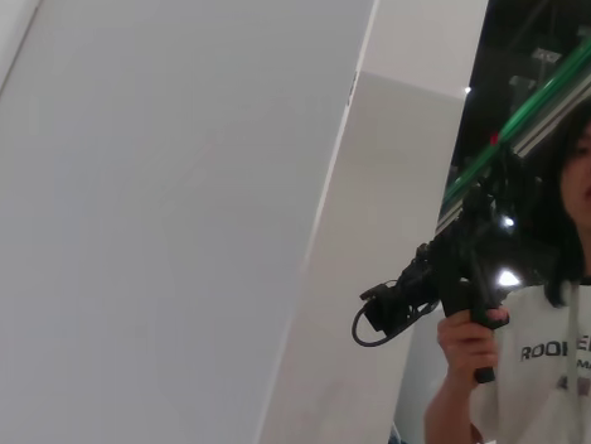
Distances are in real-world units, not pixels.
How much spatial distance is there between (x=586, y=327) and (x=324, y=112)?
1.532ft

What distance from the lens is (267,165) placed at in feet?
2.790

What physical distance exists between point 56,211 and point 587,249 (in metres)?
0.719

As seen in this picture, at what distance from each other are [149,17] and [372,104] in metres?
1.136

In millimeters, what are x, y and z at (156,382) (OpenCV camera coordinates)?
(-139, 162, 778)

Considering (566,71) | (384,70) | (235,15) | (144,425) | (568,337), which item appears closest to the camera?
(144,425)

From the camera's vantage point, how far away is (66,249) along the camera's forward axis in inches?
31.81

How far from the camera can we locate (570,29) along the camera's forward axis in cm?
410.2

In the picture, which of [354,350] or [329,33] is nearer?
[329,33]

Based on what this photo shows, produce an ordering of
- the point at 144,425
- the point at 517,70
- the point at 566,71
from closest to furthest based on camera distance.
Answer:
the point at 144,425
the point at 566,71
the point at 517,70

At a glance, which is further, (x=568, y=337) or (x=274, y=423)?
(x=274, y=423)

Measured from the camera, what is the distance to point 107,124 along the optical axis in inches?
33.48

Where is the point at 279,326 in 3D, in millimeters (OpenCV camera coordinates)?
(-17, 109, 805)

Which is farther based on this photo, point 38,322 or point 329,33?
point 329,33

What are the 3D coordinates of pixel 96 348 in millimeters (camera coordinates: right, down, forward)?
(-201, 128, 782)

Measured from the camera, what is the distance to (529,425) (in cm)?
104.3

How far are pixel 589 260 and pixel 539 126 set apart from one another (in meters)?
3.346

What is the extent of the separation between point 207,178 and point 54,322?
8.55 inches

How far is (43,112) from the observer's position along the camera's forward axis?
2.790 ft

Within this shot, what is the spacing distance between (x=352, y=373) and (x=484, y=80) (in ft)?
11.305

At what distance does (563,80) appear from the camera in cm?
382.0

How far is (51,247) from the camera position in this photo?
80.7 centimetres

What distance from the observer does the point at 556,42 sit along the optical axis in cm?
427.1
